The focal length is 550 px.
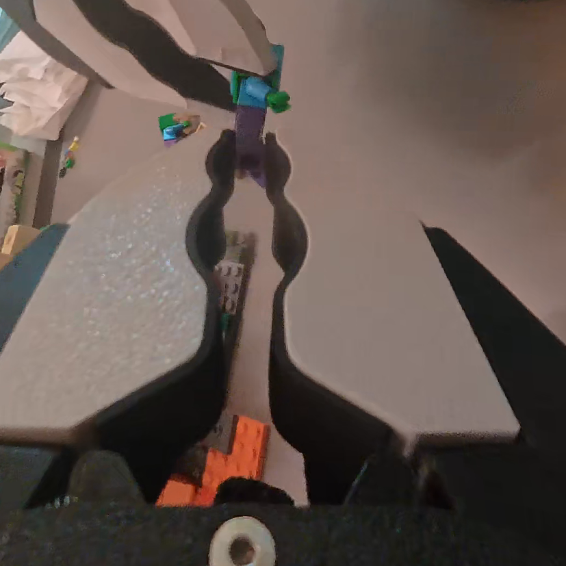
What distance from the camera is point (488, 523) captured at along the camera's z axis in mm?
62

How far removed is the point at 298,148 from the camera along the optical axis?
0.259m

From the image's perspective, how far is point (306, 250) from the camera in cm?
9.0

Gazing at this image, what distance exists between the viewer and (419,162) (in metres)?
0.207

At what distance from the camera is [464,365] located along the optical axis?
76 mm

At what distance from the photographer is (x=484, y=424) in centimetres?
7.0

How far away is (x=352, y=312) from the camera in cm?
8.2

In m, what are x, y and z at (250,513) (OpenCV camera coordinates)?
(-0.003, 0.021, 0.058)

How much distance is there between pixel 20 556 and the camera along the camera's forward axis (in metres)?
0.053

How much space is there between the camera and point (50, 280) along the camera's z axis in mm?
82
